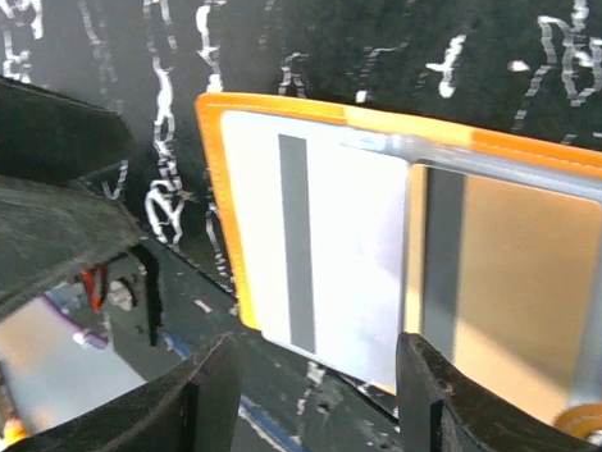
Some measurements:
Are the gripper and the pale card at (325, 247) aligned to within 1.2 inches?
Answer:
Yes
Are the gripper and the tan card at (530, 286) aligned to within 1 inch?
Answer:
No
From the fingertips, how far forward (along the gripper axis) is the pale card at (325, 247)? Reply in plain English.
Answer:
Ignoring sideways offset, the pale card at (325, 247) is ahead of the fingertips along the tool axis by 4.8 centimeters.
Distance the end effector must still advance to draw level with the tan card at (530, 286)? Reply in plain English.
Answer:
The along-axis distance from the fingertips to the tan card at (530, 286) works out to 0.9 centimeters.
